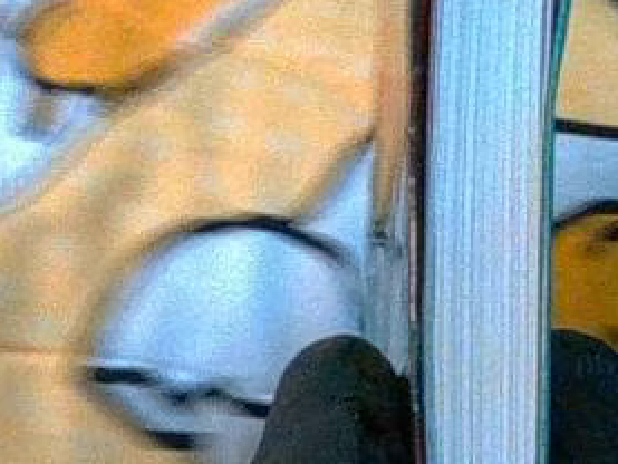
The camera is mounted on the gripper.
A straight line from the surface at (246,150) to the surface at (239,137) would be 7 mm long.
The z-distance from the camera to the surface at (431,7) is 66 mm.
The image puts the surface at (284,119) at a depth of 344 mm.
